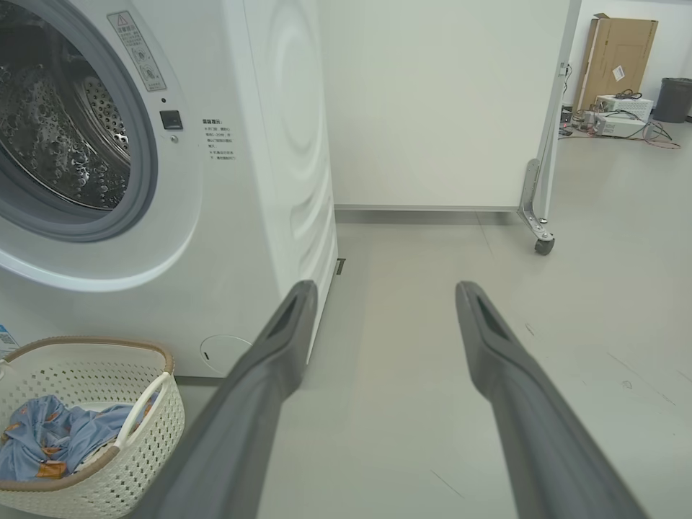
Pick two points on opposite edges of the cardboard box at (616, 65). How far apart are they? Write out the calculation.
Actual size ≈ 45.1 cm
Edges: (584, 58), (644, 72)
Size in the image = √((644 − 584)² + (72 − 58)²) = 62 px
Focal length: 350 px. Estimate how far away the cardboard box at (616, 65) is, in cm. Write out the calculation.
Distance = focal length × actual size ÷ size in the image = 350 × 45.1 ÷ 62 = 254.6 cm
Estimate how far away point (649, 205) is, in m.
1.29
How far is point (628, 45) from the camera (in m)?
2.39
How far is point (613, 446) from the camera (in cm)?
54.1
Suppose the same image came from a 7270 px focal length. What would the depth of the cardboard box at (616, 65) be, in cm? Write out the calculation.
Distance = focal length × actual size ÷ size in the image = 7270 × 45.1 ÷ 62 = 5288.3 cm
